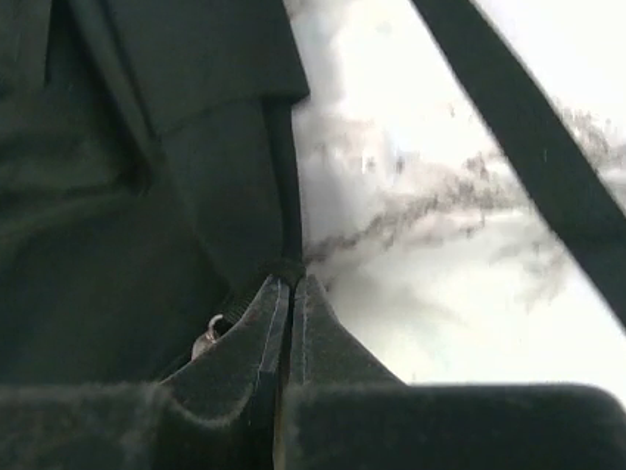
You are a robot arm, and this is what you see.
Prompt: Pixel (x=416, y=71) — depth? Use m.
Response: 0.223 m.

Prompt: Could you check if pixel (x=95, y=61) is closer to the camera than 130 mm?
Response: No.

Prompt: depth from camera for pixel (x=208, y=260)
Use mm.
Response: 232 mm.

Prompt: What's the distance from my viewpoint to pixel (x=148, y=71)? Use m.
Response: 0.215 m.

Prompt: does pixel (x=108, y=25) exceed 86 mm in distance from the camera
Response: Yes.

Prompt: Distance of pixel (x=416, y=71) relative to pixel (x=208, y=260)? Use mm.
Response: 111 mm.

